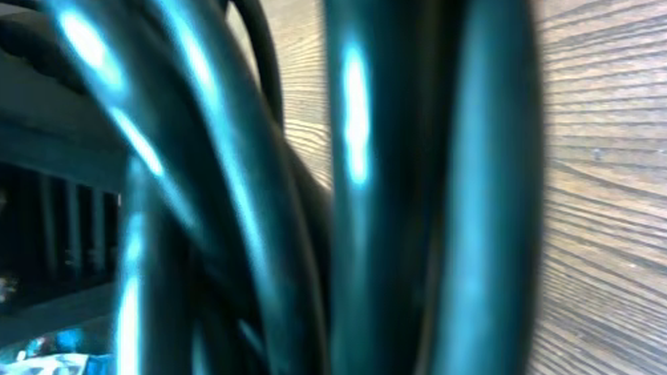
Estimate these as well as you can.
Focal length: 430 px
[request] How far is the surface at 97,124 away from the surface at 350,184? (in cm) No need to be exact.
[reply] 5 cm
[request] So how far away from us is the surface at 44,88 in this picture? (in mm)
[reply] 76 mm
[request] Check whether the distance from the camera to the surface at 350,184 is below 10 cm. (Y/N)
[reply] Y
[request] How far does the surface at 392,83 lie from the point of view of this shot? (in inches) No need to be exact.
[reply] 2 in
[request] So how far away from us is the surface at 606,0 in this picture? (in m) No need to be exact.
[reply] 0.25 m
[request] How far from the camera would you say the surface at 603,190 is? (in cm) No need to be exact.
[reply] 22 cm
